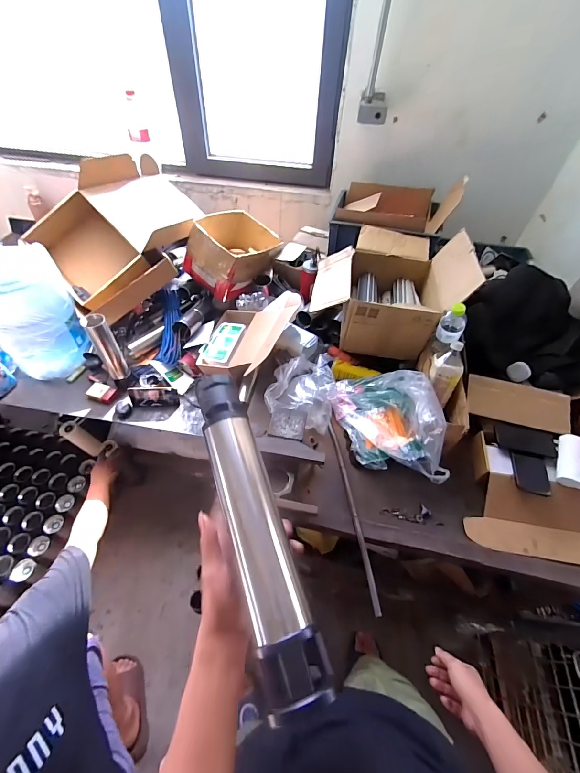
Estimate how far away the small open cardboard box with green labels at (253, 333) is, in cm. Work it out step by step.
Edges: (289, 290), (230, 374)
Real size ~ 34.9 cm
Apparent size = sqrt((289 - 230)**2 + (374 - 290)**2) = 103 px
Focal length ~ 330 px
Depth = focal length * real size / apparent size = 330 * 34.9 / 103 = 111.8 cm
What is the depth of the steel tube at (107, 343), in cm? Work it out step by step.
Edges: (90, 313), (123, 380)
Real size ~ 24.3 cm
Apparent size = sqrt((123 - 90)**2 + (380 - 313)**2) = 75 px
Depth = focal length * real size / apparent size = 330 * 24.3 / 75 = 106.9 cm
